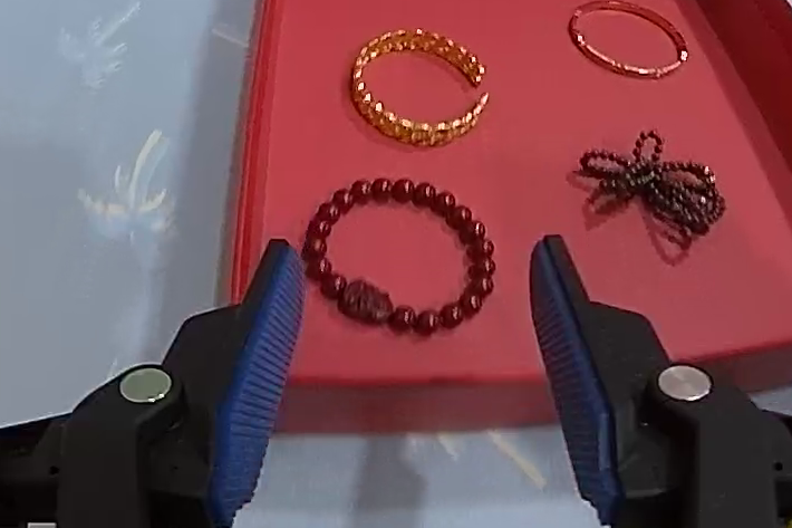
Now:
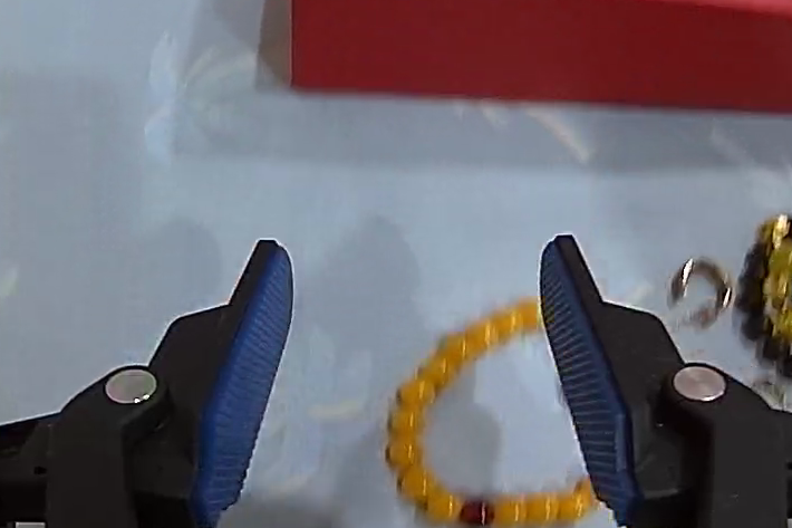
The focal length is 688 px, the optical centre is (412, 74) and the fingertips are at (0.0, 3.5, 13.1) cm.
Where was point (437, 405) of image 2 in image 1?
out of view
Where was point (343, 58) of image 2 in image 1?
[296, 395]
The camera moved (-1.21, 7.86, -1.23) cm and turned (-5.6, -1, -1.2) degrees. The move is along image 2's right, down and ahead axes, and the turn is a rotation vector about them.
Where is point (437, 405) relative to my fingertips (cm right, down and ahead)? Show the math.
In image 1: out of view, so can't triangulate
Depth ~ 14.5 cm
Right of the camera ~ 0.6 cm
Down from the camera ~ 7.6 cm
Offset = (right, down, depth) - fingertips = (0.6, 7.6, 14.5) - (0.0, 3.5, 13.1) = (0.6, 4.1, 1.4) cm
Is that point where the fingertips would close? no
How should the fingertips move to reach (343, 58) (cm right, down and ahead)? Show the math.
In image 1: (296, 395)
Lens distortion: too large to triangulate
Depth ~ 18.5 cm
Right of the camera = (x - centre x) * depth / focal length = (343 - 412) * 18.5 / 688 = -1.9 cm
Down from the camera = (y - centre y) * depth / focal length = (58 - 74) * 18.5 / 688 = -0.4 cm
Offset = (right, down, depth) - fingertips = (-1.9, -0.4, 18.5) - (0.0, 3.5, 13.1) = (-1.9, -3.9, 5.4) cm
Is that point where the fingertips would close? no
